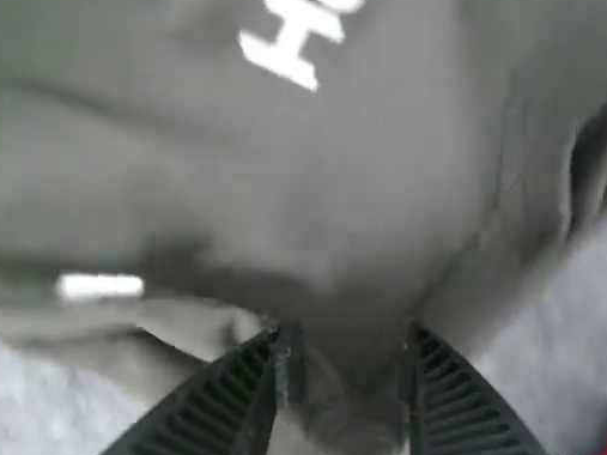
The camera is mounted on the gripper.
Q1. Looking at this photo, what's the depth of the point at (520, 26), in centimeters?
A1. 14 centimeters

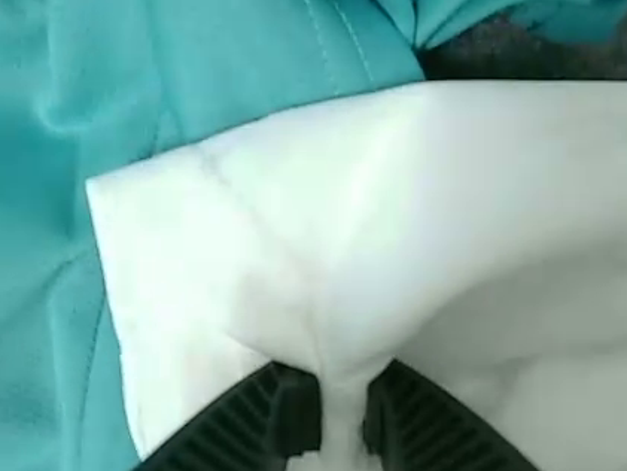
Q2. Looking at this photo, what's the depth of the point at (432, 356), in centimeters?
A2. 13 centimeters

